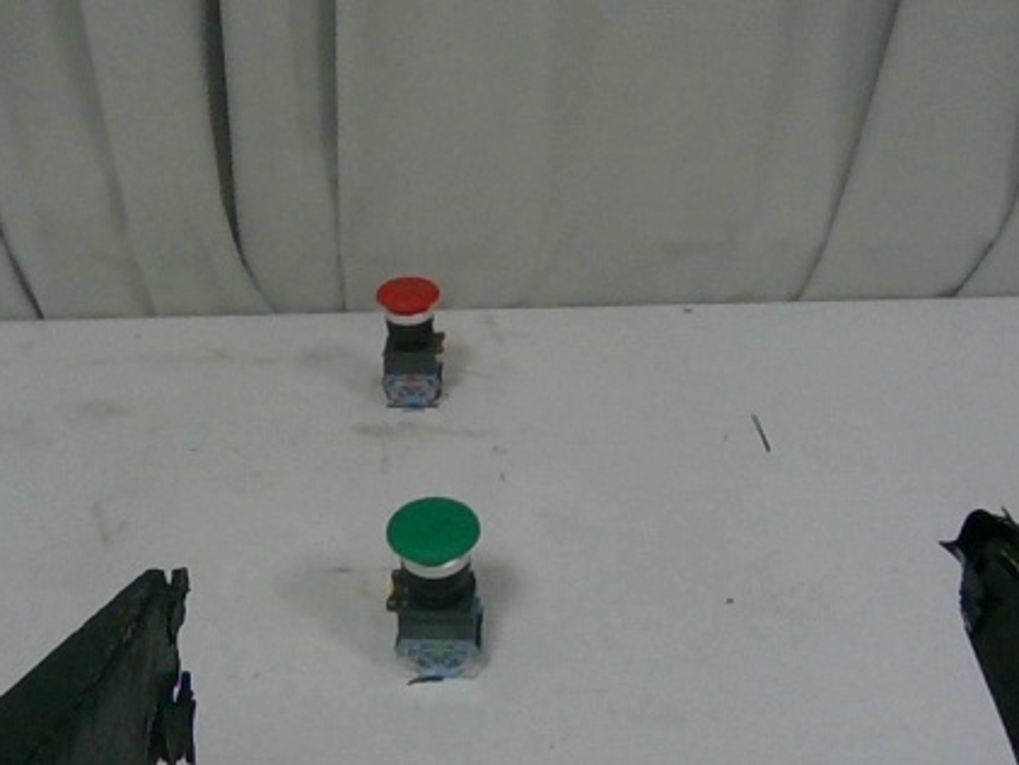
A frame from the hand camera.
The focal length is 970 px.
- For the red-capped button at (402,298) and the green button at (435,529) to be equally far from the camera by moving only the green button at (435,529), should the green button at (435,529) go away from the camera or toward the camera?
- away from the camera
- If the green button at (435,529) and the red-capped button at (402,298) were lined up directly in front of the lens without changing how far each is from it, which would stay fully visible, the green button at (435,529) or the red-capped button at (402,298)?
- the green button
